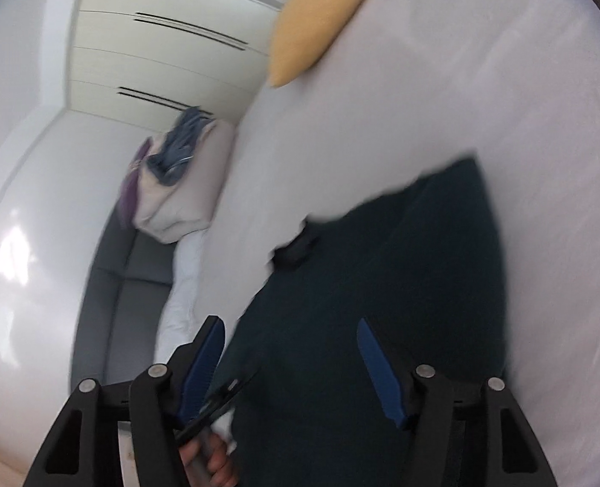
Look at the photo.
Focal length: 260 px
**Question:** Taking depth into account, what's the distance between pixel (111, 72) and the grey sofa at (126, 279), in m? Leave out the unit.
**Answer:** 2.02

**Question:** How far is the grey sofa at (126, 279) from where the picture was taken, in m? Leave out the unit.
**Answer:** 1.40

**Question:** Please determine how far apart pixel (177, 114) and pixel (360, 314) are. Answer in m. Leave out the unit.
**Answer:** 2.70

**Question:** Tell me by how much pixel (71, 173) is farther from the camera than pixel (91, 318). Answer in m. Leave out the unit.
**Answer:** 0.43

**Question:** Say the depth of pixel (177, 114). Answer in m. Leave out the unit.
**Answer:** 2.18

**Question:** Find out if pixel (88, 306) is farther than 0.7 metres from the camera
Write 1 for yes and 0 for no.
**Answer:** 1

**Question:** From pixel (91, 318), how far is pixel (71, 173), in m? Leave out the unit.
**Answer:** 1.39

